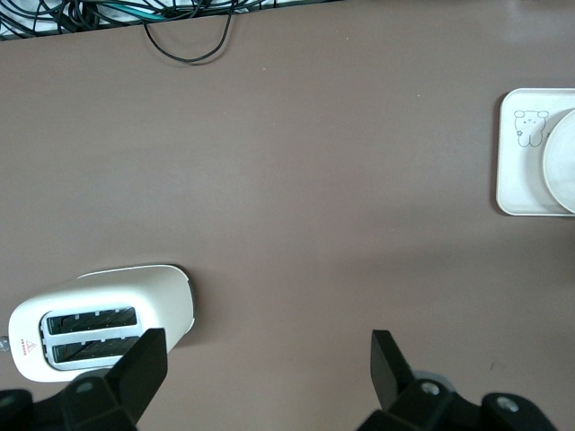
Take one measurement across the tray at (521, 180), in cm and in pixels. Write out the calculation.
Actual size: about 22.2 cm
Edge pixels: (535, 88), (535, 215)
Apparent size = 215 - 88 = 127 px
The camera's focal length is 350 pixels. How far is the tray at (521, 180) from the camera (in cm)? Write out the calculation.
Distance from the camera = focal length * actual size / apparent size = 350 * 22.2 / 127 = 61.2 cm
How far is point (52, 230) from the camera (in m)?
0.636
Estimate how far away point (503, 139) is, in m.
0.612
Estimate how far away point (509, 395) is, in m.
0.099
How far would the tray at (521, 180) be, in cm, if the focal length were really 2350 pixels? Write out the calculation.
Distance from the camera = focal length * actual size / apparent size = 2350 * 22.2 / 127 = 410.8 cm
